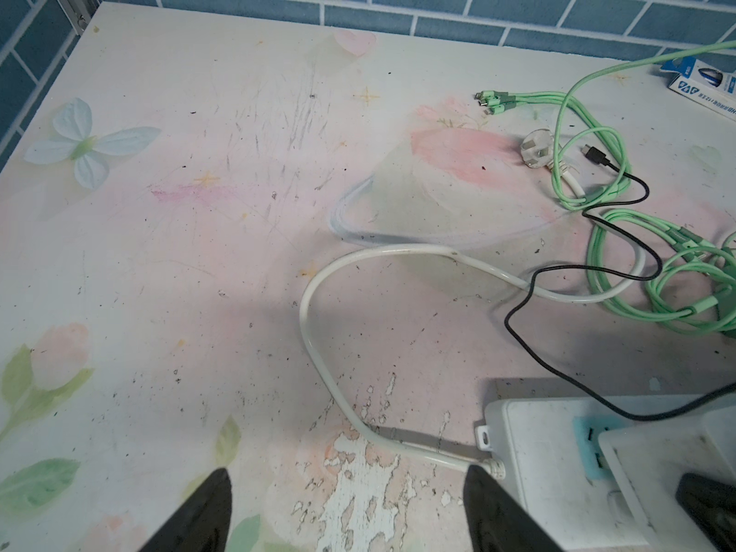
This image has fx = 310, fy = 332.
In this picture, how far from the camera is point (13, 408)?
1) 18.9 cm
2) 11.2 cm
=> 1) 18.9 cm
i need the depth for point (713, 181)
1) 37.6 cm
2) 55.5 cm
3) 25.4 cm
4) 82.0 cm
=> 1) 37.6 cm
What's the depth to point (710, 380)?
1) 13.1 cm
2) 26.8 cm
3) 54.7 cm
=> 2) 26.8 cm
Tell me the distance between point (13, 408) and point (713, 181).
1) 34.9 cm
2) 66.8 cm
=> 2) 66.8 cm
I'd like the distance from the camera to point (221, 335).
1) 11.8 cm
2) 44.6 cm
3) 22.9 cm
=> 3) 22.9 cm
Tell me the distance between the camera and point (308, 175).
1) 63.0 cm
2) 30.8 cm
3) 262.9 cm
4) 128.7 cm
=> 2) 30.8 cm
